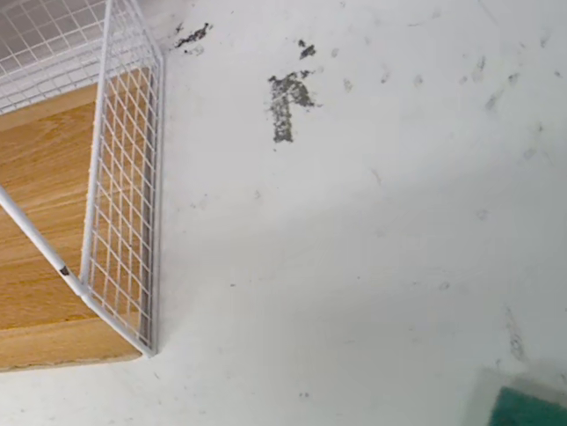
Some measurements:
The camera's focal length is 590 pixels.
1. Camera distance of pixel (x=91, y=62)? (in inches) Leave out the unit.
16.7
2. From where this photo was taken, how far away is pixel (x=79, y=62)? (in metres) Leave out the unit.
0.430
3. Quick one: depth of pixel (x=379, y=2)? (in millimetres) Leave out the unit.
390
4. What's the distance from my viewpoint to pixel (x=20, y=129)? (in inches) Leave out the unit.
15.5
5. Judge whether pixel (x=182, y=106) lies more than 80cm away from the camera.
no
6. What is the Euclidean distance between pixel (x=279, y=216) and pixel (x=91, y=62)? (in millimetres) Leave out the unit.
193
